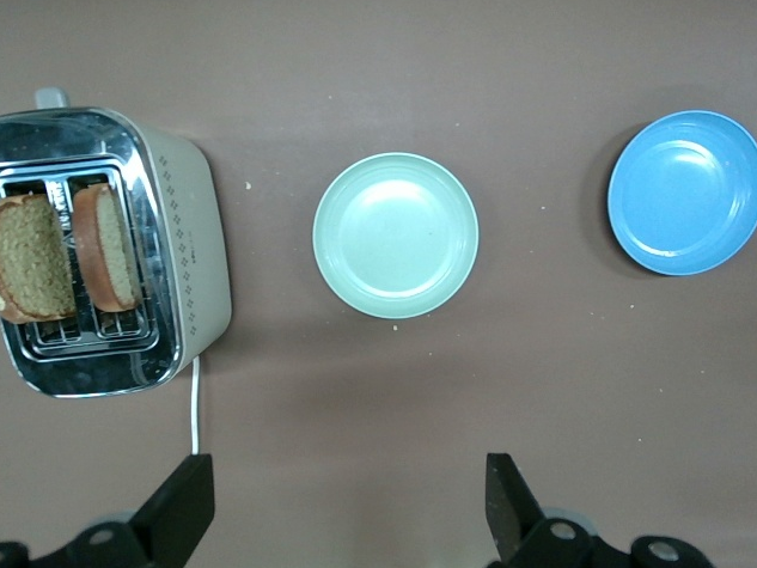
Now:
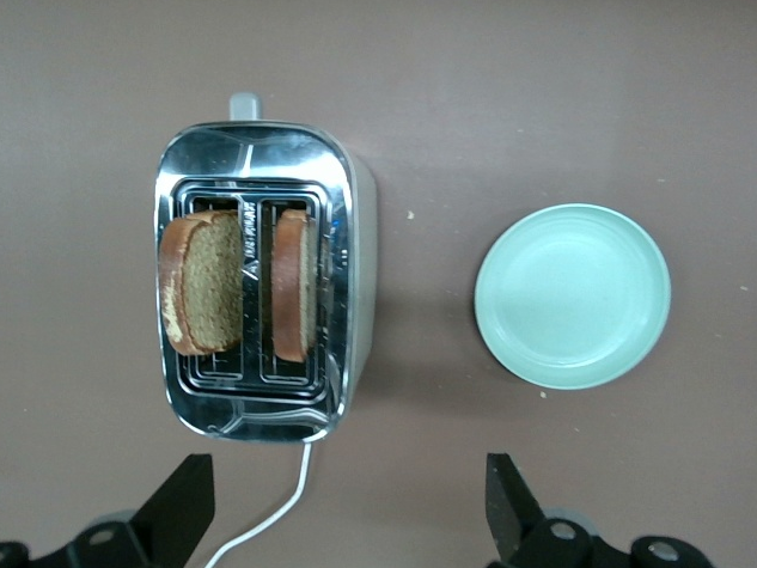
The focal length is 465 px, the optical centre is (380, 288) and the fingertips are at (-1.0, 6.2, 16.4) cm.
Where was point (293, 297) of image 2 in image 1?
[96, 253]
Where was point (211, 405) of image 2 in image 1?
[58, 369]
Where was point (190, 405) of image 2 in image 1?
[39, 372]
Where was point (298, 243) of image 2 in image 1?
[94, 207]
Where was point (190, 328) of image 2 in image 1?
[12, 295]
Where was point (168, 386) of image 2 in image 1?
[14, 359]
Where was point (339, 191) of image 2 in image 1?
[133, 161]
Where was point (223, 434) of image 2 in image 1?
[75, 392]
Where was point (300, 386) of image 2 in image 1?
[135, 337]
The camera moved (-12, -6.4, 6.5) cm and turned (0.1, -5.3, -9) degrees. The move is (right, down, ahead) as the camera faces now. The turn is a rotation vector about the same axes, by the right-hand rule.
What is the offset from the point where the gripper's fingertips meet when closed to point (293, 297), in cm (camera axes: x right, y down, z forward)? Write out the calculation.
In image 1: (96, 253)
Lens distortion: small
With the camera's turn undone = (96, 253) rotated by (-0.1, 5.3, 9) degrees = (160, 217)
Disparity in x = 160 − 293 = -133 px
Pixels from centre = 160 − 380 = -220 px
Depth = (focal length × move right − pixels from centre × move ahead) / disparity = (465 × (-12) − (-220) × 6.5) / (-133) = (-5580 − (-1430)) / (-133) = -4150 / (-133) = 31.2 cm
Right of the camera = (x − centre x) × depth / focal length = (293 − 380) × 31.2 / 465 = -5.8 cm
Down from the camera = (y − centre y) × depth / focal length = (297 − 288) × 31.2 / 465 = 0.6 cm
From the fingertips = (right, down, depth) − fingertips = (-5.8, 0.6, 31.2) − (-1.0, 6.2, 16.4) = (-4.8, -5.6, 14.8) cm
Between the fingers? no
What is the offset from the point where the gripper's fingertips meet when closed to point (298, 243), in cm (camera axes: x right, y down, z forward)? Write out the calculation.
In image 1: (94, 207)
Lens distortion: small
With the camera's turn undone = (94, 207) rotated by (-0.1, 5.3, 9) degrees = (165, 173)
Disparity in x = 165 − 298 = -133 px
Pixels from centre = 165 − 380 = -215 px
Depth = (focal length × move right − pixels from centre × move ahead) / disparity = (465 × (-12) − (-215) × 6.5) / (-133) = (-5580 − (-1397.5)) / (-133) = -4182.5 / (-133) = 31.4 cm
Right of the camera = (x − centre x) × depth / focal length = (298 − 380) × 31.4 / 465 = -5.5 cm
Down from the camera = (y − centre y) × depth / focal length = (243 − 288) × 31.4 / 465 = -3.0 cm
From the fingertips = (right, down, depth) − fingertips = (-5.5, -3.0, 31.4) − (-1.0, 6.2, 16.4) = (-4.5, -9.2, 15.0) cm
Between the fingers? no
